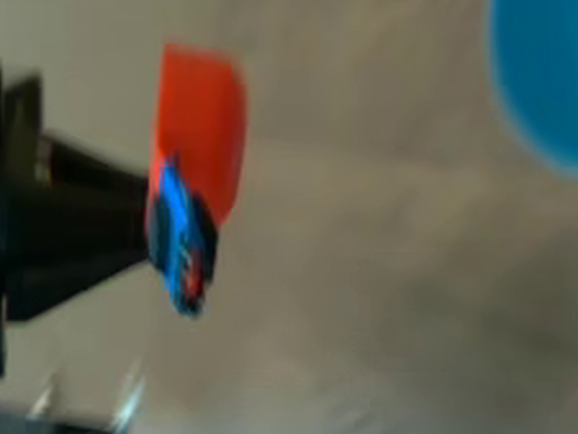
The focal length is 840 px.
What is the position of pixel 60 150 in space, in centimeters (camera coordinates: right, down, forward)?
(-8.0, -2.3, 28.7)

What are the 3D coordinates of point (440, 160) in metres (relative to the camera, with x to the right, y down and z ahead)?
(0.091, -0.035, 0.520)

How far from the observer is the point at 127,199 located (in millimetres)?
267

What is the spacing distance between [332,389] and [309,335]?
0.059 m

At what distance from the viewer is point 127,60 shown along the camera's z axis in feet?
3.222

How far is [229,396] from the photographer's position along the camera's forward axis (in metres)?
0.737

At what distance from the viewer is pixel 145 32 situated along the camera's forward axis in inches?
38.78

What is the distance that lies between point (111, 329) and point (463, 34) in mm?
663

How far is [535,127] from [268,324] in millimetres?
434

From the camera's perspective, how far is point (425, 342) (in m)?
0.492

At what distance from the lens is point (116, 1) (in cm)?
96.6

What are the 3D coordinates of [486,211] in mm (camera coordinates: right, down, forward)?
(107, -3, 470)

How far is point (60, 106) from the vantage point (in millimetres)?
957

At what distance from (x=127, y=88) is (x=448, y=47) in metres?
0.537

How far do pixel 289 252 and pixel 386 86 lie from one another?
0.545ft

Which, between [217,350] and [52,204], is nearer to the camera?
[52,204]

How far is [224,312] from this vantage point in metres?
0.788

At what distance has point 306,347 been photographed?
0.624 meters

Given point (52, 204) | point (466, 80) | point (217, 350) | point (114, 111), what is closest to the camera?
point (52, 204)

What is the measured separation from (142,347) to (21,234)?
79.1cm

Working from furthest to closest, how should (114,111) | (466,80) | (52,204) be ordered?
1. (114,111)
2. (466,80)
3. (52,204)

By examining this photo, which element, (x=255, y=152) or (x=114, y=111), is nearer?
(x=255, y=152)
